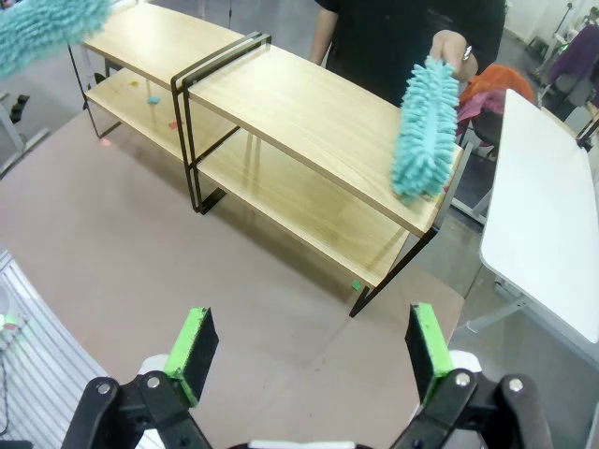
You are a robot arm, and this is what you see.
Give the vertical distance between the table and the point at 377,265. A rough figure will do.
~16 cm
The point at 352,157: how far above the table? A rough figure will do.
~34 cm
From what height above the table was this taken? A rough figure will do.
~65 cm
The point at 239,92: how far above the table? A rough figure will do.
~34 cm
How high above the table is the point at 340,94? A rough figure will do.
~34 cm
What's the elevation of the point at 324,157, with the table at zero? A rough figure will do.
~34 cm
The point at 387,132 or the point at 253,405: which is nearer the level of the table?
the point at 253,405
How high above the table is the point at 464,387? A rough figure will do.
~57 cm
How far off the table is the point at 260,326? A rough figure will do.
~0 cm
